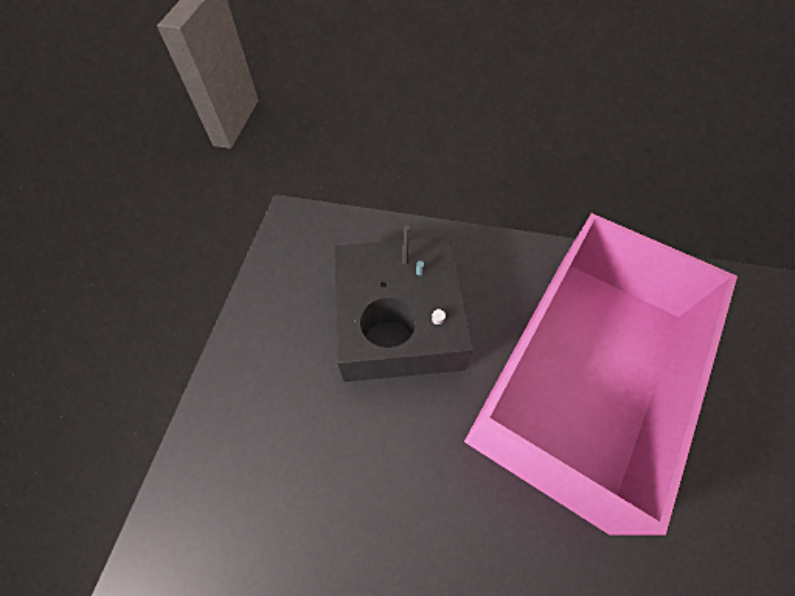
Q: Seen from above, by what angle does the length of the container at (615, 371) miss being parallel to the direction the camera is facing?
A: 33 deg.
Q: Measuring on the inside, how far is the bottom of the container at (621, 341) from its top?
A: 82 mm.
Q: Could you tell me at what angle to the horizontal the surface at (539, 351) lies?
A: 0 deg.
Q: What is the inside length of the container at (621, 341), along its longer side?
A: 244 mm.
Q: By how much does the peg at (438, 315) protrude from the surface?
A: 9 mm.
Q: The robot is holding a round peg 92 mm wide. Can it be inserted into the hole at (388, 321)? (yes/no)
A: No.
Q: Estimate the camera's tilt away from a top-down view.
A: 30 deg.
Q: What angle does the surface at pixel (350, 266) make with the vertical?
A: 90 deg.
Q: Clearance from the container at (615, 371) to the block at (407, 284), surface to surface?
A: 34 mm.
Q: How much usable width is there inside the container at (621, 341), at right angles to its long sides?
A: 133 mm.
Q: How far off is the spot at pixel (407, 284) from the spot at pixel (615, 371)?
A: 236 mm.
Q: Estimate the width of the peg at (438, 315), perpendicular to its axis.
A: 12 mm.
